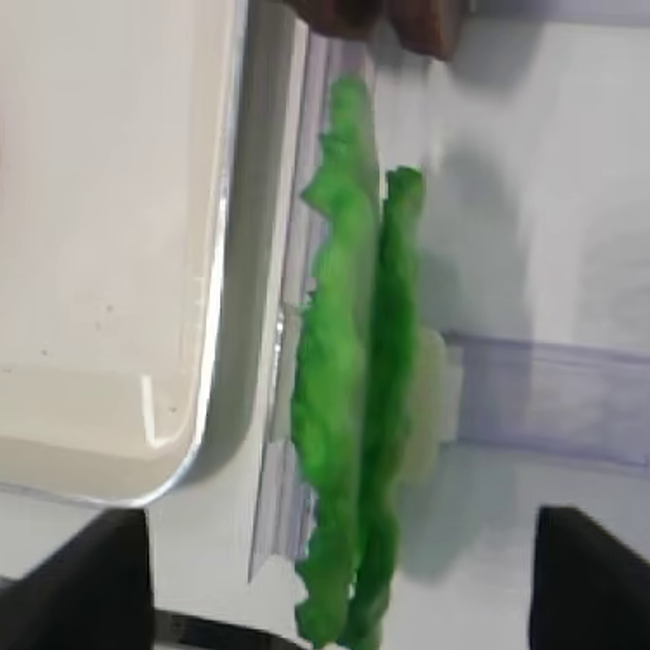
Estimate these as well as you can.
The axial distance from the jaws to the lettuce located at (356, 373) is one inch.
